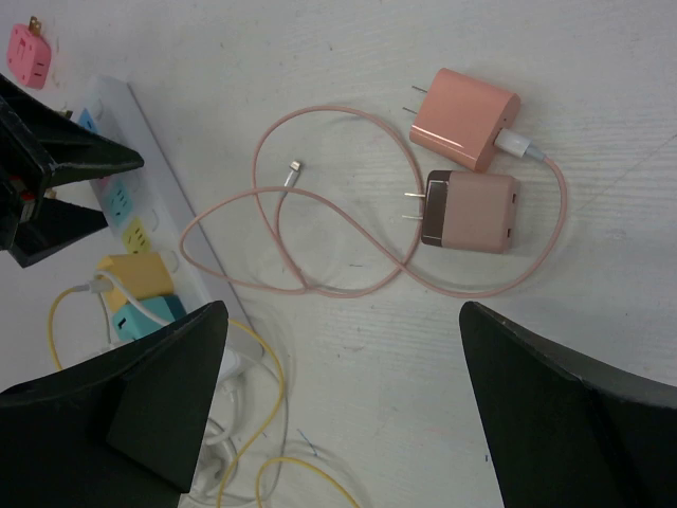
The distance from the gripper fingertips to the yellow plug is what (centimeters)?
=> 23.6
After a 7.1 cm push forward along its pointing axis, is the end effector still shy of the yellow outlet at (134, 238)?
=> yes
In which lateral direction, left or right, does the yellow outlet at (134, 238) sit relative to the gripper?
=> left
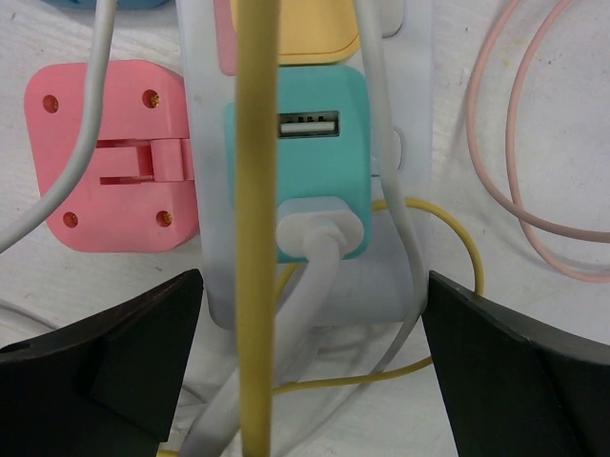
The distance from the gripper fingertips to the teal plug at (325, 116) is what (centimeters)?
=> 7.1
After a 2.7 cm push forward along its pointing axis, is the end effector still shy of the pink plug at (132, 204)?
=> no
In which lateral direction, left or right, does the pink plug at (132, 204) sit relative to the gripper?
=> left
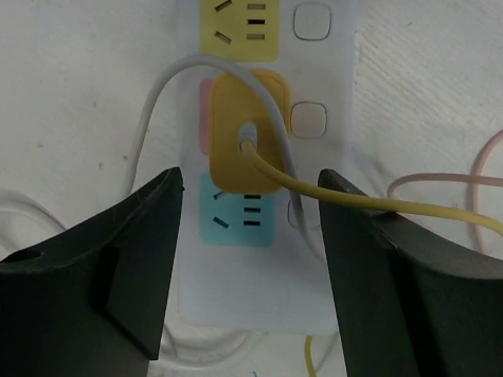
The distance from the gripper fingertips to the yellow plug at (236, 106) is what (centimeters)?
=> 4.2
